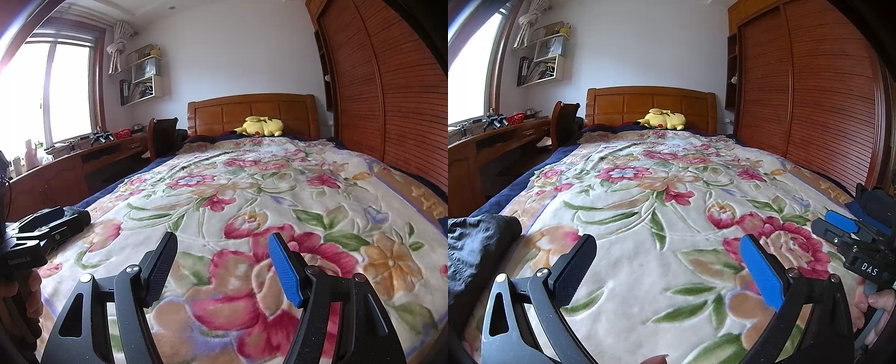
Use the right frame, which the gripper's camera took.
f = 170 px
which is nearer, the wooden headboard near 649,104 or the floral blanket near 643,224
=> The floral blanket.
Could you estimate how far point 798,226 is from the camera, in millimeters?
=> 349 mm.
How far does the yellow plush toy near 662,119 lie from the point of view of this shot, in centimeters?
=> 148.3 cm.
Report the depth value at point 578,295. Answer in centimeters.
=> 18.3 cm.
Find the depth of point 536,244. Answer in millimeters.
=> 249 mm.
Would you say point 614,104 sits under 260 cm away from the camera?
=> Yes.
